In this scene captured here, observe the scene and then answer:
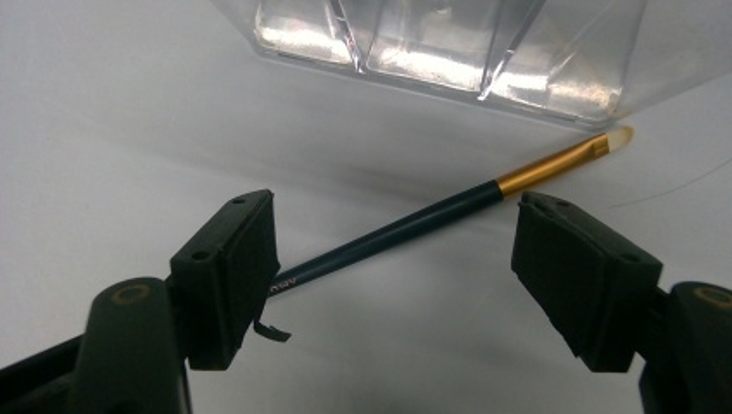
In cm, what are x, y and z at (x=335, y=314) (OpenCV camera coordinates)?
(-1.0, 3.8, 13.1)

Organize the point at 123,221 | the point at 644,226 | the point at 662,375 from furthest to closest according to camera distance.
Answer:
the point at 123,221 → the point at 644,226 → the point at 662,375

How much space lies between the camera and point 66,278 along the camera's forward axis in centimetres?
14.4

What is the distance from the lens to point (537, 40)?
12.2 cm

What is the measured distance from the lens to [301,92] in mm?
133

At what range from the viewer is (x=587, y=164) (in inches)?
4.77

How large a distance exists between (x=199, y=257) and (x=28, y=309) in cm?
12.9

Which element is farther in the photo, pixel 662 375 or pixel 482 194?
pixel 482 194

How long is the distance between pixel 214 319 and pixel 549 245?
0.073m

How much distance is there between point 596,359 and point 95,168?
0.558 ft

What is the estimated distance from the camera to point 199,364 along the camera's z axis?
0.072 m

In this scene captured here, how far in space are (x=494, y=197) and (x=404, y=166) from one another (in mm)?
31

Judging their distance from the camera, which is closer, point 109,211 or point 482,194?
point 482,194

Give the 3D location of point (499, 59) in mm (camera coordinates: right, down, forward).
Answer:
(44, -48, 123)

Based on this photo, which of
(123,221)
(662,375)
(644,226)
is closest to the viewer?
(662,375)

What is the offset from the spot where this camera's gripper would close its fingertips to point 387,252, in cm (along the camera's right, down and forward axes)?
(-0.1, 0.9, 1.7)

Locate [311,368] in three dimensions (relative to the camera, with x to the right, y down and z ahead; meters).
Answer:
(-0.019, 0.057, 0.132)

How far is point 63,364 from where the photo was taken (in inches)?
2.37

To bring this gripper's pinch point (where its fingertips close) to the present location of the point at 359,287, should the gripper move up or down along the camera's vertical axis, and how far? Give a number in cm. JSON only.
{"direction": "down", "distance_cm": 2.1}

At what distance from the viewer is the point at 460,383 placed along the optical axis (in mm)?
126

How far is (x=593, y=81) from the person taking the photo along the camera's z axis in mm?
119

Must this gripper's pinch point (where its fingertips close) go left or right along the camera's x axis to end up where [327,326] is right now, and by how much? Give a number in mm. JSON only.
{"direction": "left", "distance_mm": 22}

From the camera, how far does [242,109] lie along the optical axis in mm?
136

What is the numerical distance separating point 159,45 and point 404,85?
94mm

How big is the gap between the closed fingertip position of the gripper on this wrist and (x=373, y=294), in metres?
0.030

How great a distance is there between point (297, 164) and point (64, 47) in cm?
10.5

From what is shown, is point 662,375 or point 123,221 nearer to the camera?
point 662,375
